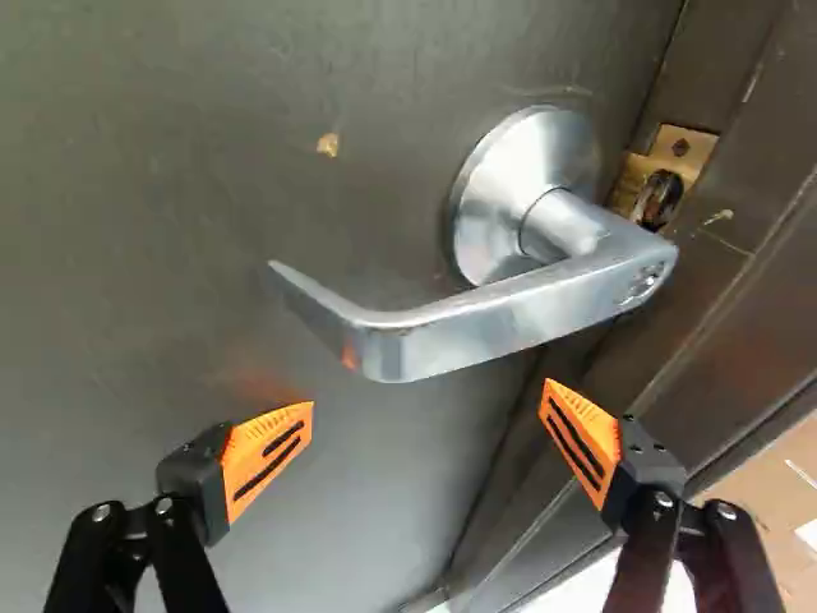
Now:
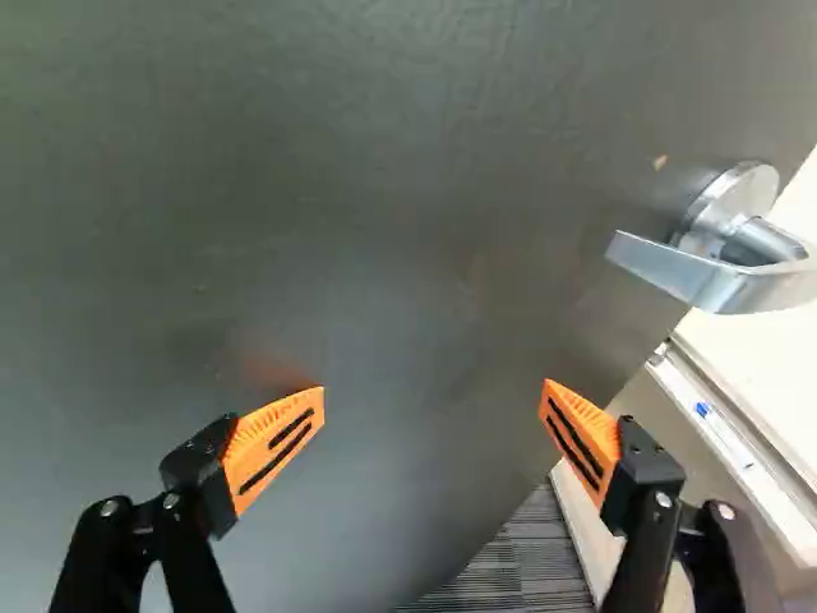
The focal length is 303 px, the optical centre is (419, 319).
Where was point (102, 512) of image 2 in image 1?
on the gripper
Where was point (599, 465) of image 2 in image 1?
on the gripper
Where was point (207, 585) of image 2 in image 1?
on the gripper
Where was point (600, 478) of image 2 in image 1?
on the gripper
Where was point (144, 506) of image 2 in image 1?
on the gripper
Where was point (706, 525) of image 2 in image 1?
on the gripper
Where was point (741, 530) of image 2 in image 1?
on the gripper
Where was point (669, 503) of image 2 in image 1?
on the gripper
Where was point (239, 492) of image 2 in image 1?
on the gripper
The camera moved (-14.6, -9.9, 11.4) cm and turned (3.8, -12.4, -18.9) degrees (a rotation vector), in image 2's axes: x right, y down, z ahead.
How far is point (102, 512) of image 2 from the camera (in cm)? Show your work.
Match in image 1: it moves with the camera, so can't triangulate
Estimated depth ~ 9.3 cm
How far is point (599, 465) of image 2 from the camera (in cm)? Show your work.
Match in image 1: it moves with the camera, so can't triangulate
Estimated depth ~ 12.3 cm
